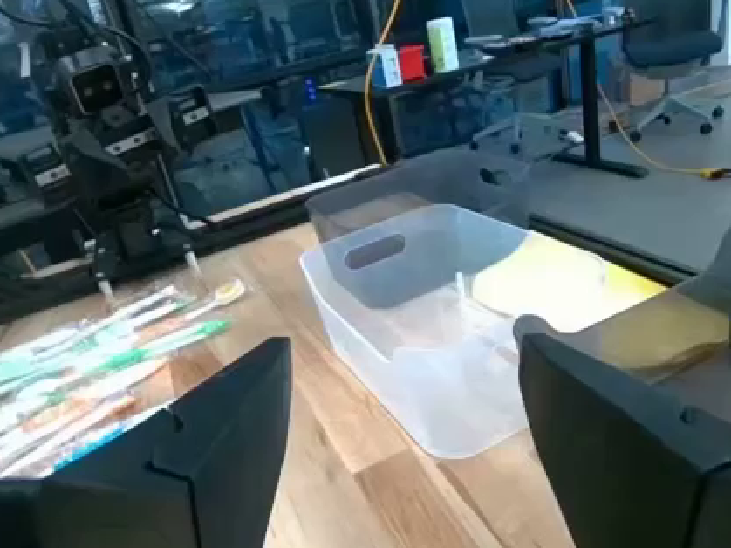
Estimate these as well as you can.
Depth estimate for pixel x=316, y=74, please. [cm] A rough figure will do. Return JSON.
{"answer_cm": 326}

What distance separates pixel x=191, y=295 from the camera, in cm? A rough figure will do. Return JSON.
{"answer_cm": 58}

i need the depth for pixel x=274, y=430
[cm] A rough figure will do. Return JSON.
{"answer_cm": 9}

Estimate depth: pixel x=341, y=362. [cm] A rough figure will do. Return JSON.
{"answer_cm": 42}

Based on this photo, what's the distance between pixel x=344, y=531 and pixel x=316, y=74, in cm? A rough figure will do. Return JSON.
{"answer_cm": 326}

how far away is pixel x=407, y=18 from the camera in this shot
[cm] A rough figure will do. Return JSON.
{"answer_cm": 313}

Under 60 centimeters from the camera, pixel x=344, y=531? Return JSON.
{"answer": true}

